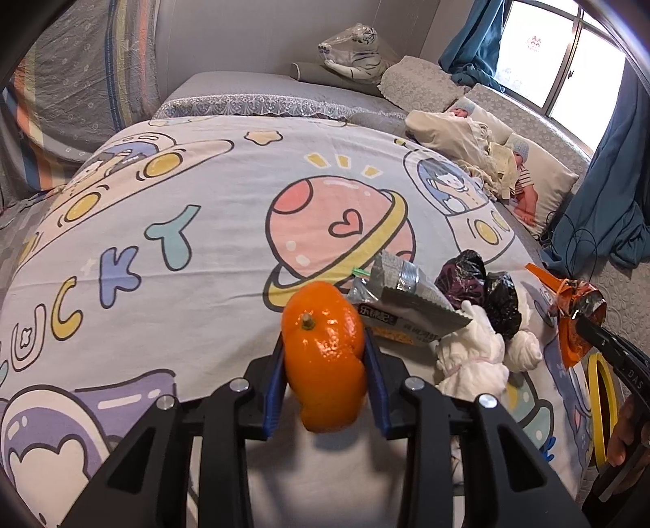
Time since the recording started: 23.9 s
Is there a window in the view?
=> Yes, at the upper right
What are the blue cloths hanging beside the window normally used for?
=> Covering the window
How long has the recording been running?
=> 23.9 s
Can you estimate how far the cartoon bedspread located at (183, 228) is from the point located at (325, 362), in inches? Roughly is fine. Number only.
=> 6
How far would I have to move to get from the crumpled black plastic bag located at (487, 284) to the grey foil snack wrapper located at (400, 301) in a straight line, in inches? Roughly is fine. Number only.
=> 3
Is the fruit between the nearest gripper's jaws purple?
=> No, it's orange
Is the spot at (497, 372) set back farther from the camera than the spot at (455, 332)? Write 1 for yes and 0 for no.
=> 0
